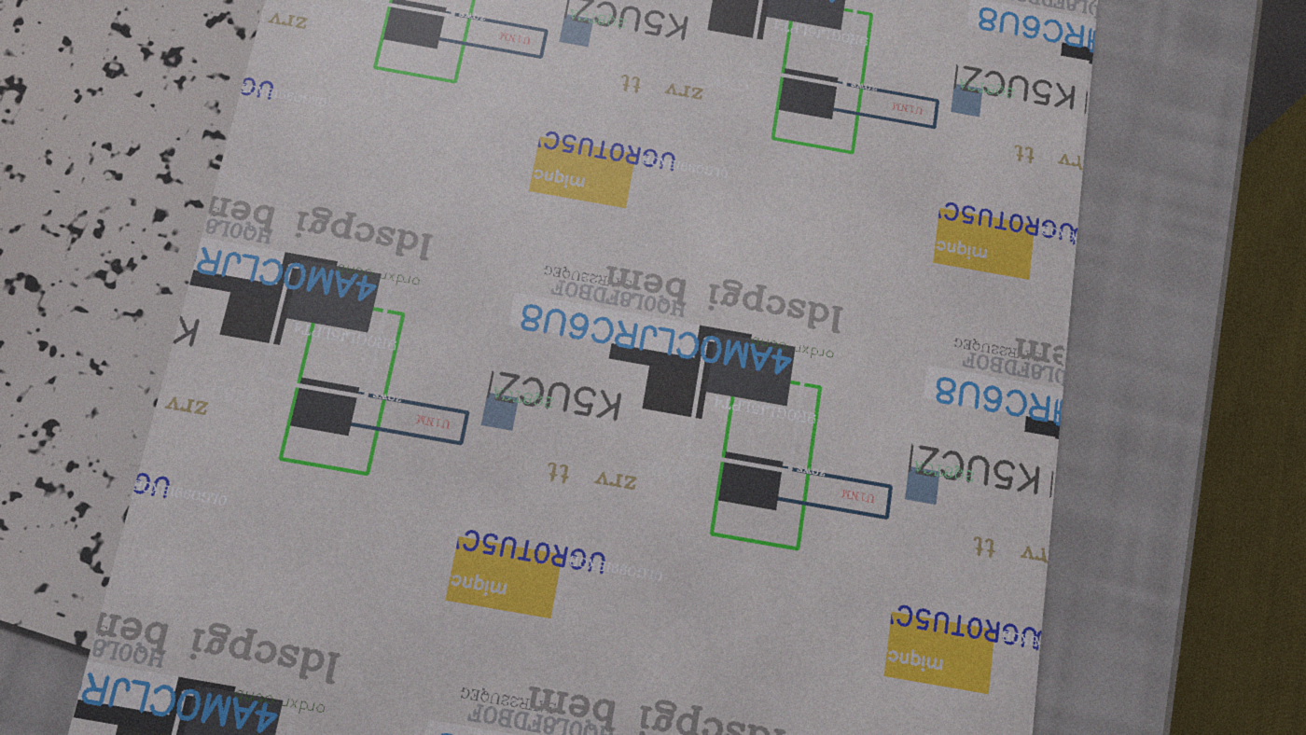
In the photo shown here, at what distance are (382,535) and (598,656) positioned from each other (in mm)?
41

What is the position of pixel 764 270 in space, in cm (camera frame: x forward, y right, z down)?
(24.8, 2.0, -1.7)

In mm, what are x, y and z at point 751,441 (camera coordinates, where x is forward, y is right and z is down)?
(240, 17, 13)

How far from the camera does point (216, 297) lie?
0.24 metres

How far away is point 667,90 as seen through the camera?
0.26m

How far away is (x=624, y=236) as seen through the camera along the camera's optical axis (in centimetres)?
24.8

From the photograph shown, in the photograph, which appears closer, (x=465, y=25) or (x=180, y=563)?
(x=180, y=563)

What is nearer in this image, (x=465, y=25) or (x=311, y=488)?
(x=311, y=488)

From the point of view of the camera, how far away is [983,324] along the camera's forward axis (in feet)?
0.81

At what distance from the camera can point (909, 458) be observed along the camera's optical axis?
0.24 meters

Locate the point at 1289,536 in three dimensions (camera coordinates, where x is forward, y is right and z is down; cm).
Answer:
(79.3, 36.0, 9.6)

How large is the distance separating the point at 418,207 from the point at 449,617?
2.83 inches

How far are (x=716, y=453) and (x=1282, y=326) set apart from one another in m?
0.73

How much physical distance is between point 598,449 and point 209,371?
67 mm

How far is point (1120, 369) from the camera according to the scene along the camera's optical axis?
26.8cm

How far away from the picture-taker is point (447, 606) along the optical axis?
22.9cm

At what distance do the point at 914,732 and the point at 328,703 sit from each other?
0.10m

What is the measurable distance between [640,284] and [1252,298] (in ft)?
2.58

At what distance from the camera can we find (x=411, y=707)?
0.23m

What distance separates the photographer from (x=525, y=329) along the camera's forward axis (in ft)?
0.80
